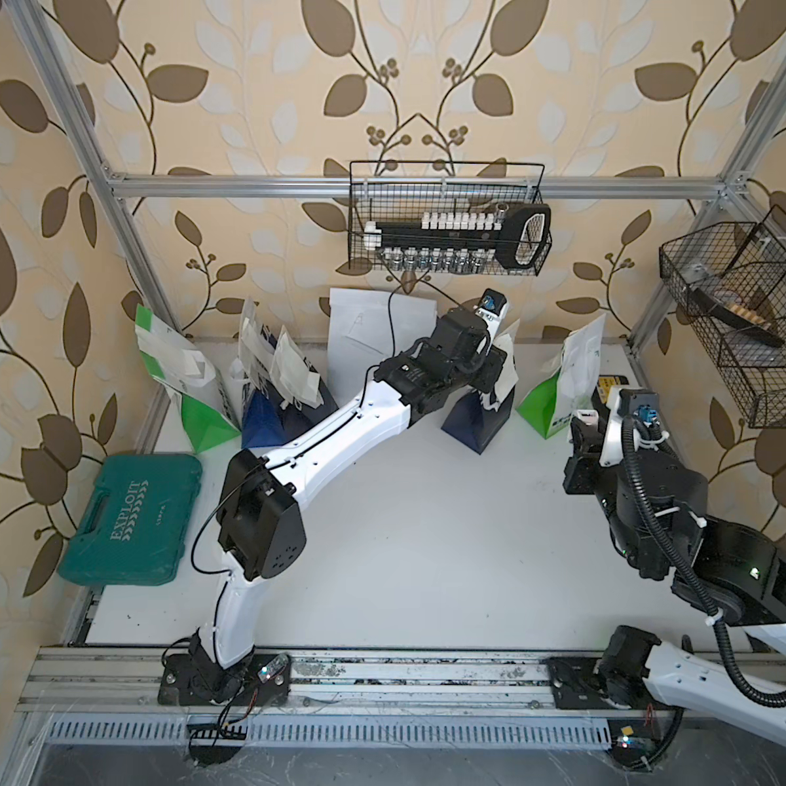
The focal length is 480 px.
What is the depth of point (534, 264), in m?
0.909
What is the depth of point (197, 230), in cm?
103.4
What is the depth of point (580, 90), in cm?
82.0
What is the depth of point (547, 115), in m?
0.848
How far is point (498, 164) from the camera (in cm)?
91.9
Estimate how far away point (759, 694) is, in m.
0.399
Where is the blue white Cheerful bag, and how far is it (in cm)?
(257, 340), 94.7 cm
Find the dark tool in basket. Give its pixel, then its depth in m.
(729, 306), 0.761 m
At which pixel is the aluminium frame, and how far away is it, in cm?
(737, 190), 89.8 cm
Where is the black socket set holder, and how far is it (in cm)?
(513, 234), 84.8 cm
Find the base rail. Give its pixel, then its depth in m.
(336, 697), 0.740 m
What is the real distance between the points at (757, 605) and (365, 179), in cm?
85.2
